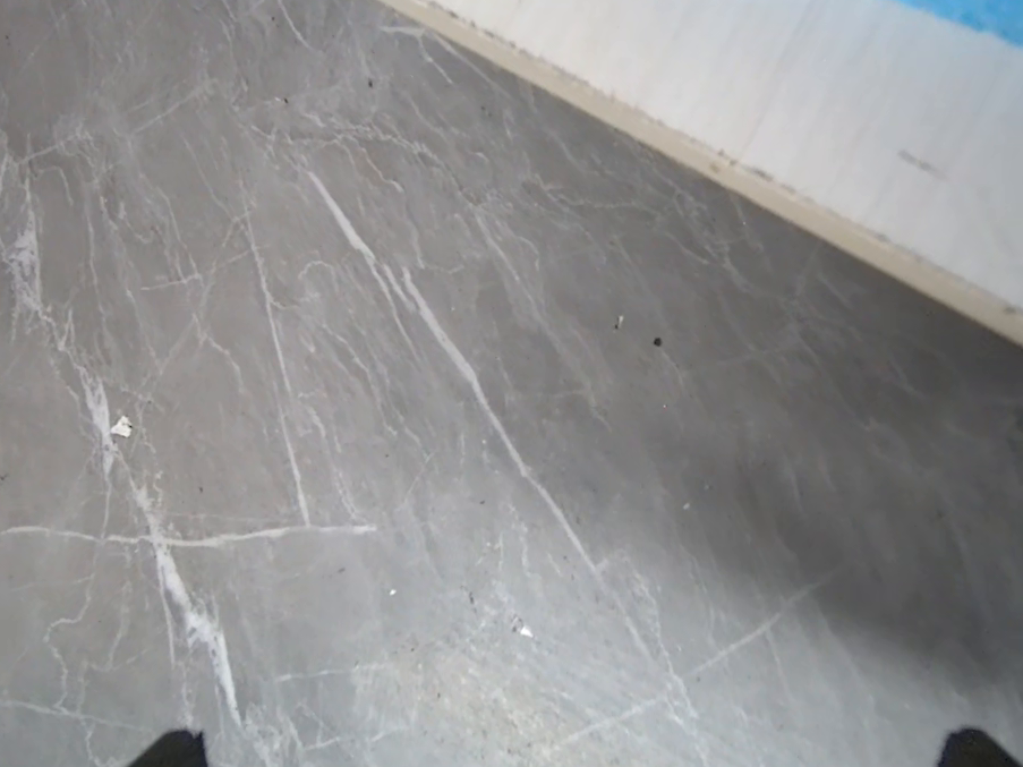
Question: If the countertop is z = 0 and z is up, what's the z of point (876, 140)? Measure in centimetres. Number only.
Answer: 7

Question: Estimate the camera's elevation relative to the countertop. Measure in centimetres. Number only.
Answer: 17

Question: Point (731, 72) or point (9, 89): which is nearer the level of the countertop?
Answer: point (9, 89)

